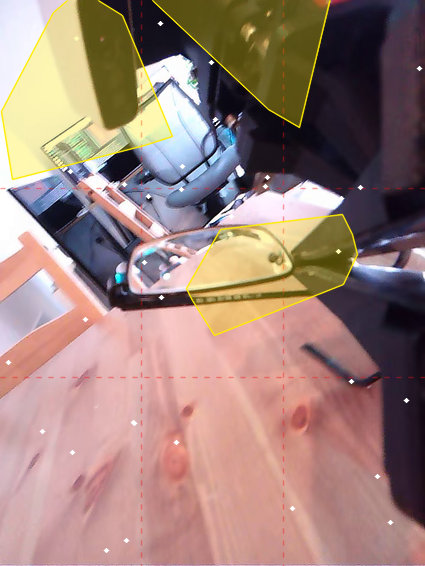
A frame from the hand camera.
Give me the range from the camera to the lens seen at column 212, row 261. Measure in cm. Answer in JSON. {"estimate_cm": 12.8}
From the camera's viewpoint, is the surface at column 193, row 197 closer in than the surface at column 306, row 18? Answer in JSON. {"estimate": false}
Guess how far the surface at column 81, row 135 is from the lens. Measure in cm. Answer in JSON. {"estimate_cm": 320.8}
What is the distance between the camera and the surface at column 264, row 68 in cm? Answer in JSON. {"estimate_cm": 14.4}
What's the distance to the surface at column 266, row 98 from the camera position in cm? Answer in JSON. {"estimate_cm": 15.0}
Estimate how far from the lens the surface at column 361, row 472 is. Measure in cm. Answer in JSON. {"estimate_cm": 18.6}
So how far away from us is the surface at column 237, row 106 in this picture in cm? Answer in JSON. {"estimate_cm": 18.8}
